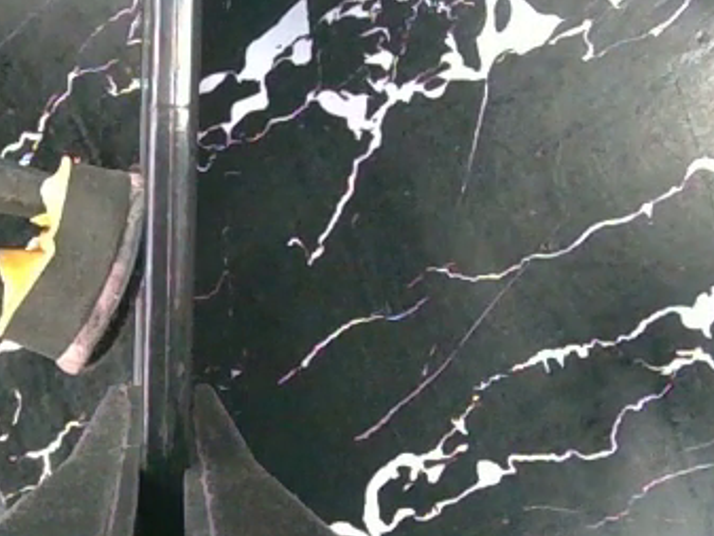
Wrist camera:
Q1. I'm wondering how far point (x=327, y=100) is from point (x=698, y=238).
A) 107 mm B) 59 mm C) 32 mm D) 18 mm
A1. A) 107 mm

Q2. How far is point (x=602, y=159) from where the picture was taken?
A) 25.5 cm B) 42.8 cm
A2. A) 25.5 cm

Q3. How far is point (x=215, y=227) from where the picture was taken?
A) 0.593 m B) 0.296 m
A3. B) 0.296 m

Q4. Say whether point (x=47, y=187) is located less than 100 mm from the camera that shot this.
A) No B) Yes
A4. A) No

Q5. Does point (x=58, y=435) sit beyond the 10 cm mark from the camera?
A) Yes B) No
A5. A) Yes

